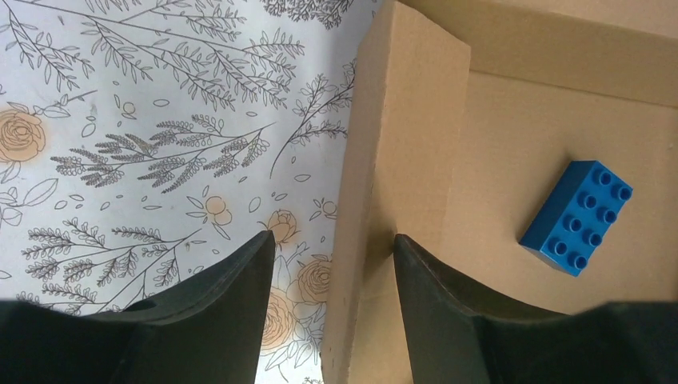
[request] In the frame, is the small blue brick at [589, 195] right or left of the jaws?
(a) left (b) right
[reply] (b)
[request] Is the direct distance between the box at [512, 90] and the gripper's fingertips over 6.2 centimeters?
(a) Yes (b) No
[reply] (a)
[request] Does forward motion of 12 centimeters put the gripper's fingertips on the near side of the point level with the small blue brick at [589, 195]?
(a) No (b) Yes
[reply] (a)
